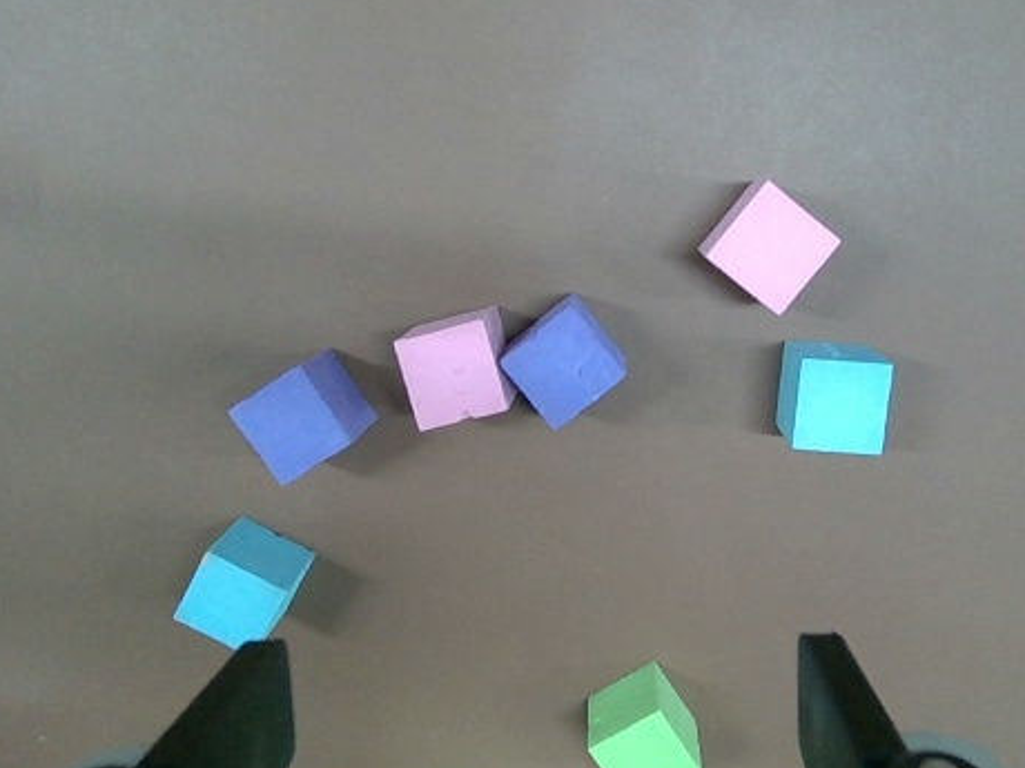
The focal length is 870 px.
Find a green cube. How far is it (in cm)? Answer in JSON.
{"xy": [642, 737], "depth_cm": 60.0}
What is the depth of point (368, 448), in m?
0.62
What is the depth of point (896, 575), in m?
0.63
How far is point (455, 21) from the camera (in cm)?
56.5
